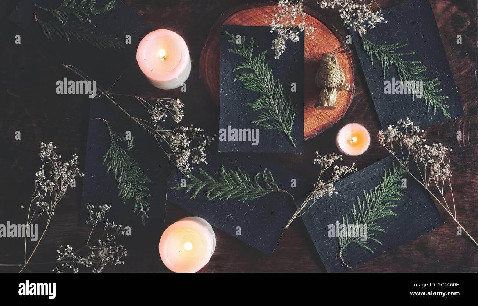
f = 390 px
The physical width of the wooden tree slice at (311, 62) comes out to 18.0 cm.
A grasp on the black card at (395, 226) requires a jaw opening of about 10.2 cm.
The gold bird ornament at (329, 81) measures 3.8 cm across.
